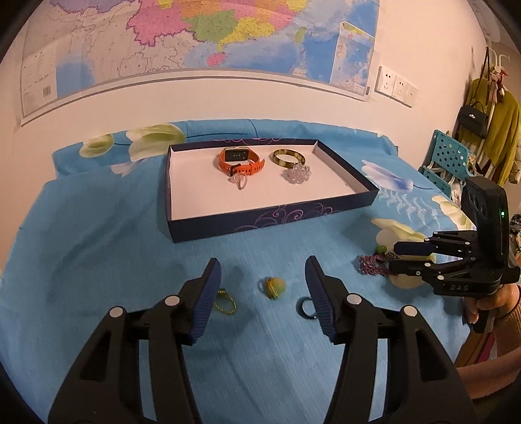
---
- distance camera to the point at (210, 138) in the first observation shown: 37.9 cm.
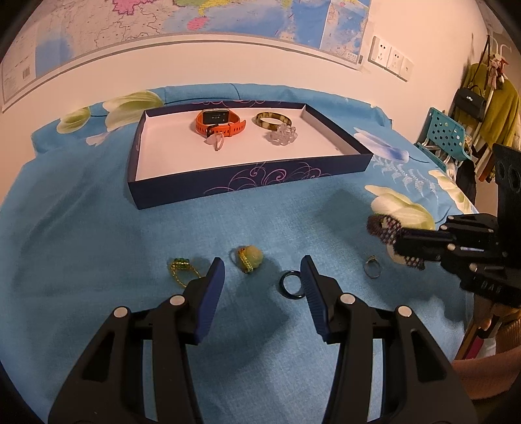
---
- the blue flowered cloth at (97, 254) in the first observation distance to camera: 15.6 cm.
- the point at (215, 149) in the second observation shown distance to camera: 23.6 cm.
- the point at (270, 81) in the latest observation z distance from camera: 37.3 cm.
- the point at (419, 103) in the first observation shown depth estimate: 53.0 cm.
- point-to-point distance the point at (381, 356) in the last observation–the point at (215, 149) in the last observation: 27.3 cm.
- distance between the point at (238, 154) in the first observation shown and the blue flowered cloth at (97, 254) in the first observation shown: 25.8 cm.
